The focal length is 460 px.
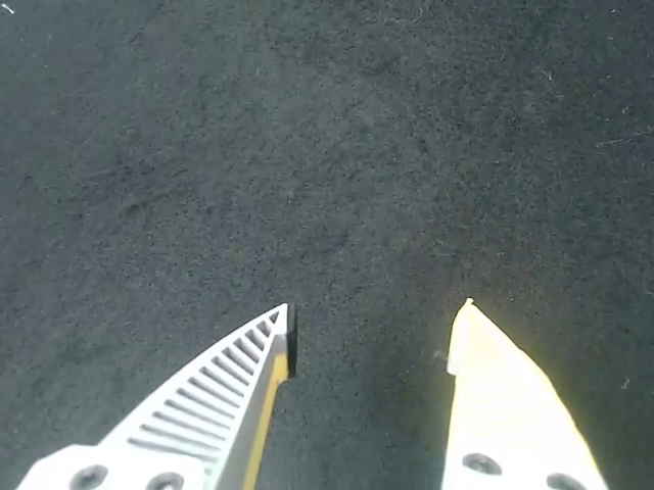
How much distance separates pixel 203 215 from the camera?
19.7cm

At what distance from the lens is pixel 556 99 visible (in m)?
0.204

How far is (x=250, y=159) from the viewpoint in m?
0.205

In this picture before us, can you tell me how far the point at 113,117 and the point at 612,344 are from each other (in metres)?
0.228

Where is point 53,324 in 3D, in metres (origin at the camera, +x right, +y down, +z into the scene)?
(-0.105, 0.034, 0.187)

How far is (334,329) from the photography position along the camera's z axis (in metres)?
0.178

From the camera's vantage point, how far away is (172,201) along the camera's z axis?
200 millimetres

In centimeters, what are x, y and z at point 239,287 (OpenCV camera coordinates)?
(-3.1, 1.9, 18.6)

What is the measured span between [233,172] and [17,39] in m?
0.141

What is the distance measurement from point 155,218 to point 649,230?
200 millimetres

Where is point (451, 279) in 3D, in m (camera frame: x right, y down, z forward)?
(0.053, 0.016, 0.181)

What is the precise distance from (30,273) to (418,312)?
0.160 meters

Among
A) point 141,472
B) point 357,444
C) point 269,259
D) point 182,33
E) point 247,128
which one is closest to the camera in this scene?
point 141,472

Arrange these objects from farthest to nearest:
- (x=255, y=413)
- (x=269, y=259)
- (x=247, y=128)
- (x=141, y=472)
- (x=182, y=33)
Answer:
(x=182, y=33)
(x=247, y=128)
(x=269, y=259)
(x=255, y=413)
(x=141, y=472)

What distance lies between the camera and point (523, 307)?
17.6cm

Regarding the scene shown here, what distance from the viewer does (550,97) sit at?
205 millimetres

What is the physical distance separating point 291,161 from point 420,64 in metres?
0.076

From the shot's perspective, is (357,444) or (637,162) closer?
(357,444)

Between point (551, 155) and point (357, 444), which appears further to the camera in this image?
point (551, 155)

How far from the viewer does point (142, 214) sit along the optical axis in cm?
19.9

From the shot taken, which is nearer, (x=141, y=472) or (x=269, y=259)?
(x=141, y=472)

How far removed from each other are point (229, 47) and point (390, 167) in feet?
0.327

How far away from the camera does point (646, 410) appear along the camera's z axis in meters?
0.162
